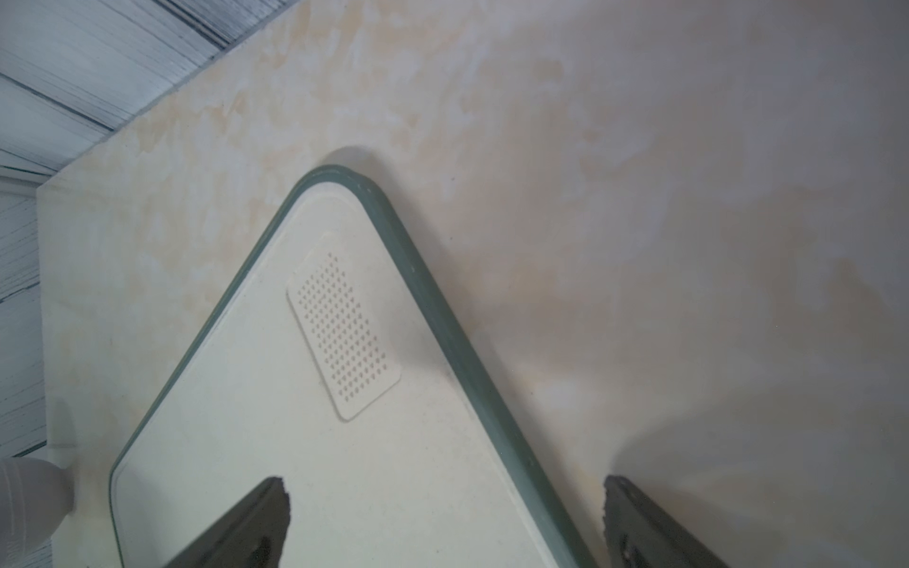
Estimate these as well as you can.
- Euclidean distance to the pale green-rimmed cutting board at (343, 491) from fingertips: 8.8 cm
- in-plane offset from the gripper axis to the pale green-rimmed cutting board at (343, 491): left 5.2 cm and down 6.2 cm
